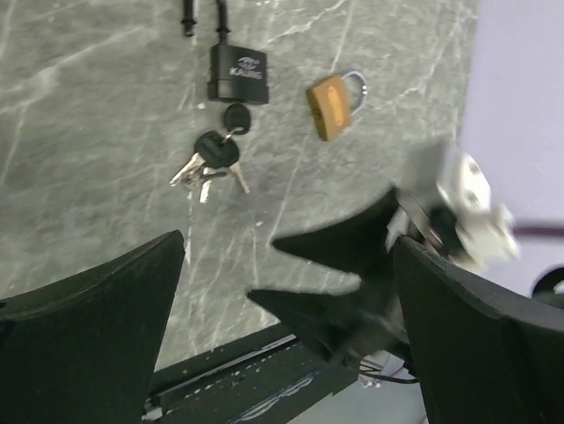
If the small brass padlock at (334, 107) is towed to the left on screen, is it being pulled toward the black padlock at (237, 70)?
yes

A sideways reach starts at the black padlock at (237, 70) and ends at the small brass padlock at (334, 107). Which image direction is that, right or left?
right

